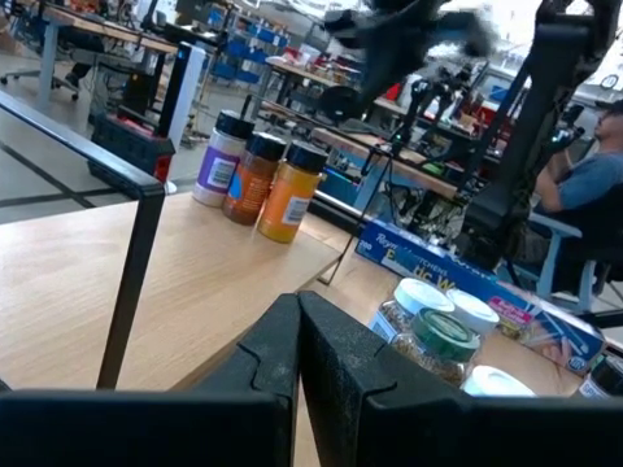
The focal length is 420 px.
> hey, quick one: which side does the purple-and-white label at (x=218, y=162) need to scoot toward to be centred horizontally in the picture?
Right.
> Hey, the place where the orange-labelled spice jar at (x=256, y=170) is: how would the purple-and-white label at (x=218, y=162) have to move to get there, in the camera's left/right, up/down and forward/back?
Right: 44 millimeters / down: 12 millimeters / back: 17 millimeters.
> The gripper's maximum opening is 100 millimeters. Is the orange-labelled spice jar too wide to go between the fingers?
Nope.
